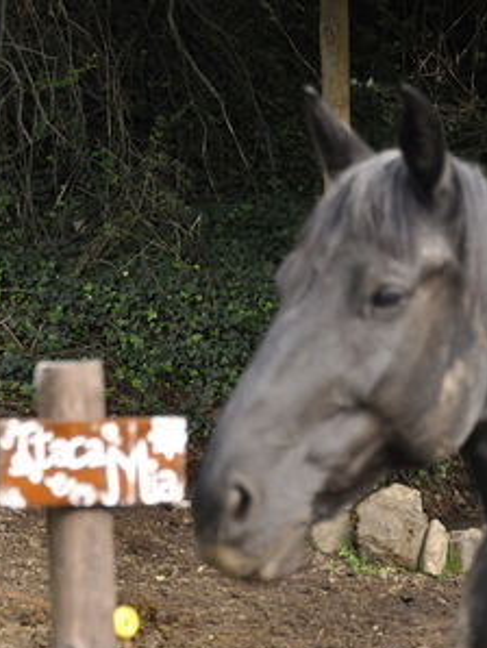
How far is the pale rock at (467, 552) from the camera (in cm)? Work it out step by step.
Edges: (465, 528), (465, 572)
Physical span ≈ 23.0 cm
Apparent span = 572 - 528 = 44 px
Focal length ≈ 2570 px
Distance = focal length × physical span / apparent span = 2570 × 23.0 / 44 = 1343.4 cm
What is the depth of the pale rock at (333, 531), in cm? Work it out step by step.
Edges: (351, 508), (317, 551)
Physical span ≈ 28.6 cm
Apparent span = √((351 - 317)² + (551 - 508)²) = 55 px
Distance = focal length × physical span / apparent span = 2570 × 28.6 / 55 = 1336.4 cm
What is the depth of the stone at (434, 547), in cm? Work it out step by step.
Edges: (441, 522), (429, 575)
Physical span ≈ 28.0 cm
Apparent span = √((441 - 429)² + (575 - 522)²) = 54 px
Distance = focal length × physical span / apparent span = 2570 × 28.0 / 54 = 1332.6 cm
